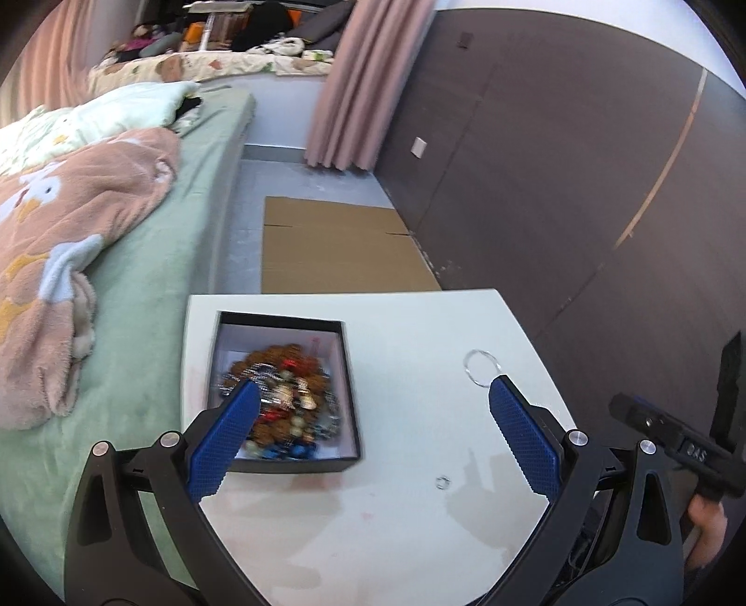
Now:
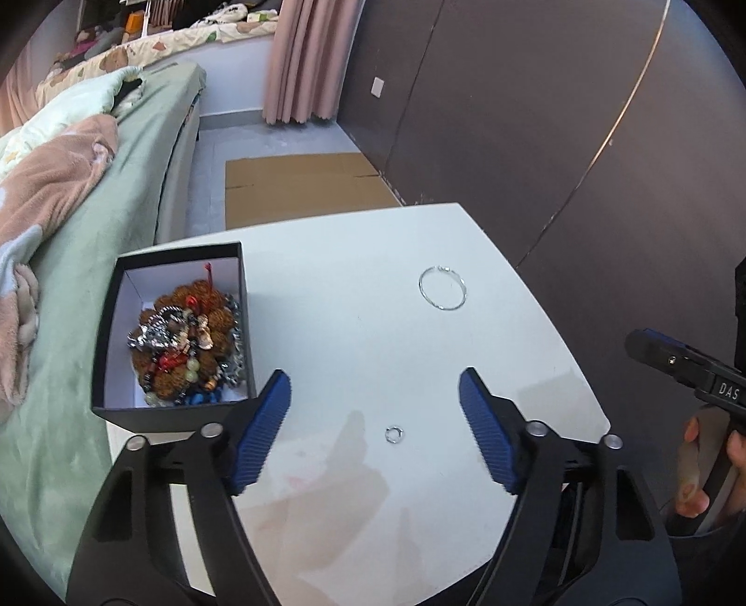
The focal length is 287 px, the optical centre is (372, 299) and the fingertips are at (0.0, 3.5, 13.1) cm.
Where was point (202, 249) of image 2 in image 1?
[304, 320]
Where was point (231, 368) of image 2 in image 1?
[324, 425]
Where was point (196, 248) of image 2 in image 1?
[298, 319]
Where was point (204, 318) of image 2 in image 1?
[302, 380]
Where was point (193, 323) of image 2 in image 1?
[295, 385]
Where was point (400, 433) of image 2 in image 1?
[447, 481]
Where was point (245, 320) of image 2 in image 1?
[349, 391]
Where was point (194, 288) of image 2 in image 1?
[289, 351]
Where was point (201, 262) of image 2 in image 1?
[301, 331]
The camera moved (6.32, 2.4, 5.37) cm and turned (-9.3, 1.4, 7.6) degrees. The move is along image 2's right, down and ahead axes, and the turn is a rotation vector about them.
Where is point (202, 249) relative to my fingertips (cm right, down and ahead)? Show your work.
Match in image 1: (304, 320)
Lens distortion: too large to triangulate
Depth by eye ≈ 17.7 cm
Right of the camera ≈ -12.1 cm
Down from the camera ≈ -3.6 cm
Offset = (right, down, depth) − fingertips = (-12.1, -3.6, 17.7) − (0.0, 3.5, 13.1) = (-12.1, -7.1, 4.6) cm
Between the fingers? no
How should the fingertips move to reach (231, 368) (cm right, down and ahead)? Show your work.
Match in image 1: (324, 425)
Lens distortion: too large to triangulate
Depth by eye ≈ 17.2 cm
Right of the camera ≈ -9.4 cm
Down from the camera ≈ 4.7 cm
Offset = (right, down, depth) − fingertips = (-9.4, 4.7, 17.2) − (0.0, 3.5, 13.1) = (-9.4, 1.2, 4.1) cm
Between the fingers? no
